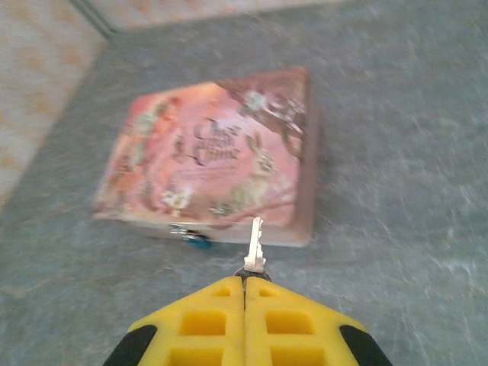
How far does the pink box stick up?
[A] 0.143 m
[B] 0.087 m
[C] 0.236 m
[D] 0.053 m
B
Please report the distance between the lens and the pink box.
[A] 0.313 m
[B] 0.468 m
A
